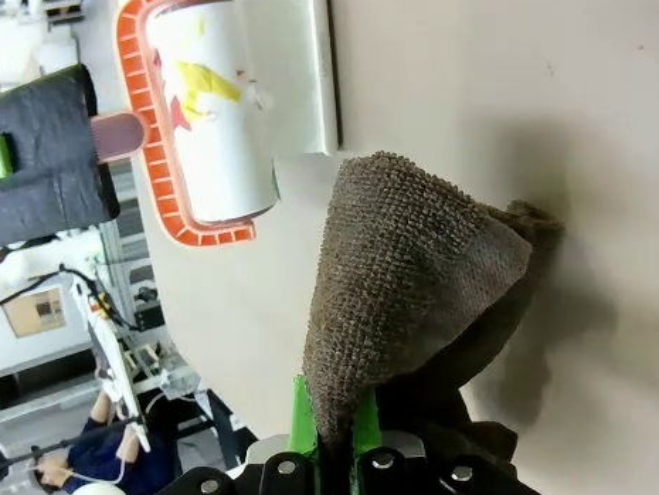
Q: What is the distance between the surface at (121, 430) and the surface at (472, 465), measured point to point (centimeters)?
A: about 235.7 cm
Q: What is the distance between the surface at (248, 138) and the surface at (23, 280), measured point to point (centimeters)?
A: about 186.5 cm
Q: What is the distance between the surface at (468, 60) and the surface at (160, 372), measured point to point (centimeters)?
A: about 215.2 cm
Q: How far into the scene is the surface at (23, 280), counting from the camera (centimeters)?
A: about 172.2 cm
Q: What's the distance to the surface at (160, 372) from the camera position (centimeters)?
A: about 210.5 cm
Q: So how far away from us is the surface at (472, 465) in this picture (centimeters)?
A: about 10.4 cm
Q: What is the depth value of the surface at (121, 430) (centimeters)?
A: about 210.7 cm
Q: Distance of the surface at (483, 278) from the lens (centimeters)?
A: about 13.3 cm
